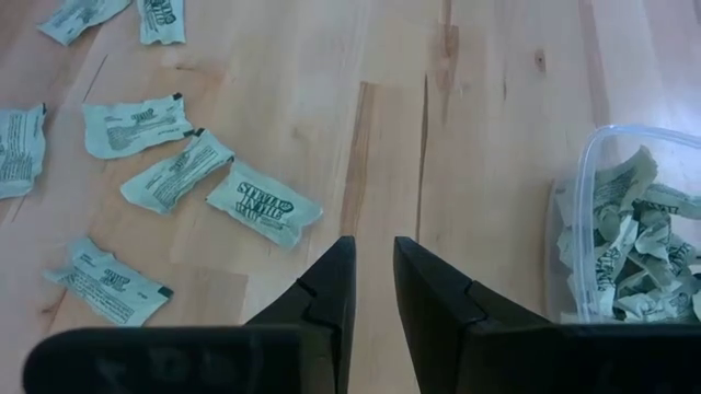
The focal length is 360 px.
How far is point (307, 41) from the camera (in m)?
0.246
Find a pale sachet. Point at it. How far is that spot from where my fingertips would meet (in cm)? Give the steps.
Where the fingertips would meet: at (382, 256), depth ~ 10.9 cm
Pale sachet: at (268, 207), depth ~ 19.5 cm
Ahead = object depth - fingertip depth = 19.5 - 10.9 = 8.6 cm
Right of the fingertips ~ -5.4 cm
Down from the fingertips ~ -1.2 cm
Distance = sqrt(ahead**2 + right**2 + down**2) = sqrt(8.6**2 + (-5.4)**2 + (-1.2)**2) = 10.2 cm
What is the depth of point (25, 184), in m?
0.190
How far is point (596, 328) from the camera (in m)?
0.038
